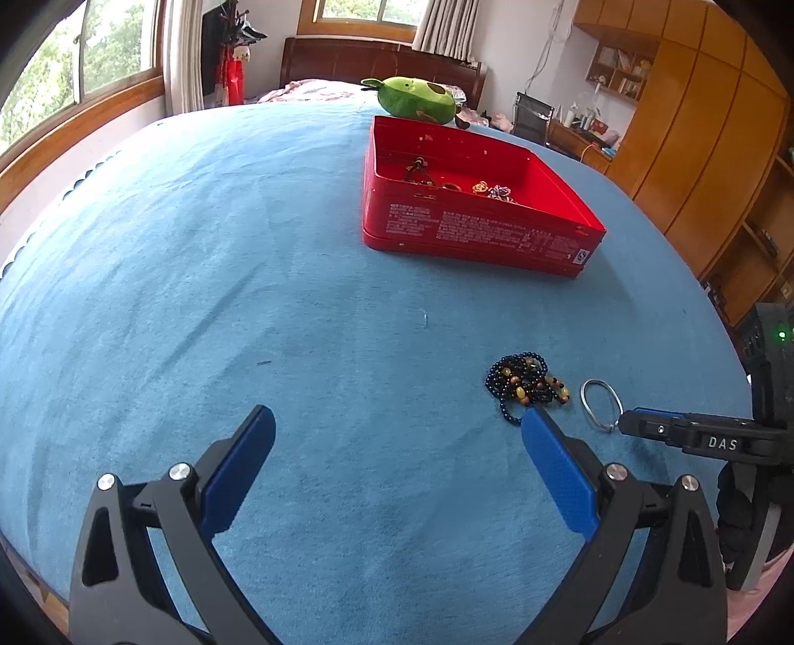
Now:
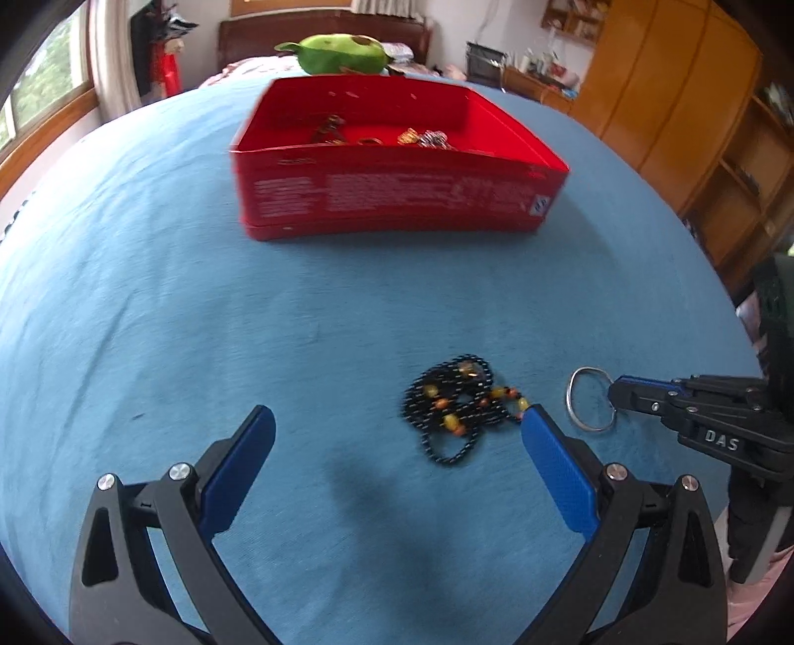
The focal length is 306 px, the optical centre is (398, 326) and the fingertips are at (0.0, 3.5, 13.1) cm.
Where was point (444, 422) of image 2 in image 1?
[515, 393]
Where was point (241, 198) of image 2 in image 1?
[371, 214]
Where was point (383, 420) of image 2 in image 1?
[473, 388]
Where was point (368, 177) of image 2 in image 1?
[469, 218]
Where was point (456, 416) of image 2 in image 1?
[523, 389]
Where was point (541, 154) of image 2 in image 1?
[585, 216]
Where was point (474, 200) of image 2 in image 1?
[536, 246]
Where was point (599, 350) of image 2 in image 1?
[617, 369]
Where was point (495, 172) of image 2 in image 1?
[554, 229]
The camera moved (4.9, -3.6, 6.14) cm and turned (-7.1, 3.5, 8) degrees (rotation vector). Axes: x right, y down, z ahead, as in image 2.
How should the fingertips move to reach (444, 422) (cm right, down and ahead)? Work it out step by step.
Same point in image 1: (515, 393)
Lens distortion: small
Corrected for the turn = (515, 393) rotated by (7.1, -3.5, -8) degrees = (498, 338)
Parallax in y = 338 − 422 = -84 px
Pixels from centre = 338 − 326 = 12 px
Depth = (focal length × move down − pixels from centre × move ahead) / parallax = (306 × (-3.6) − 12 × 6.14) / (-84) = (-1101.6 − 73.68) / (-84) = -1175.28 / (-84) = 14.0 cm
Right of the camera ≈ 2.2 cm
Down from the camera ≈ 4.5 cm
Offset = (right, down, depth) − fingertips = (2.2, 4.5, 14.0) − (0.0, 3.5, 13.1) = (2.2, 1.0, 0.9) cm
Would the fingertips close on that exact spot? maybe
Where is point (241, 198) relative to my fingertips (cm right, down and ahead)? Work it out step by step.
Same point in image 1: (371, 214)
Lens distortion: too large to triangulate
Estimated depth ≈ 16.1 cm
Right of the camera ≈ -9.8 cm
Down from the camera ≈ -8.0 cm
Offset = (right, down, depth) − fingertips = (-9.8, -8.0, 16.1) − (0.0, 3.5, 13.1) = (-9.8, -11.5, 3.0) cm
Would the fingertips close on that exact spot? no
